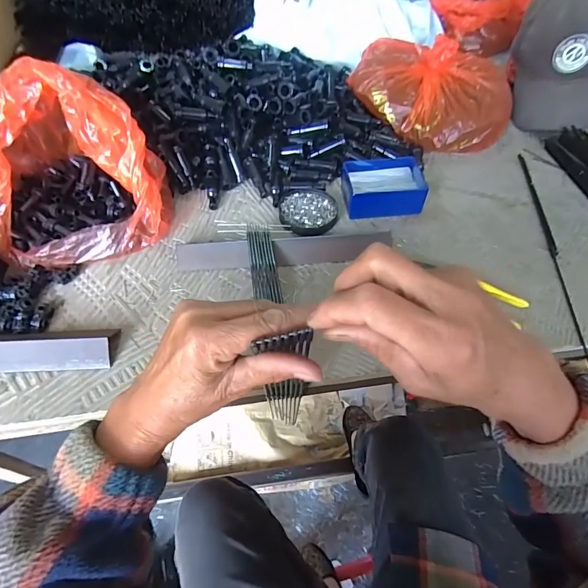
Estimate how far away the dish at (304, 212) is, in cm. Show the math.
Edges: (278, 212), (338, 212)
Actual size ≈ 8.7 cm
Apparent size = 338 - 278 = 60 px
Focal length ≈ 390 px
Depth = focal length × actual size / apparent size = 390 × 8.7 / 60 = 56.5 cm
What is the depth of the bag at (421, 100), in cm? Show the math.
Edges: (350, 87), (510, 88)
Actual size ≈ 27.0 cm
Apparent size = √((510 - 350)² + (88 - 87)²) = 160 px
Depth = focal length × actual size / apparent size = 390 × 27.0 / 160 = 65.8 cm
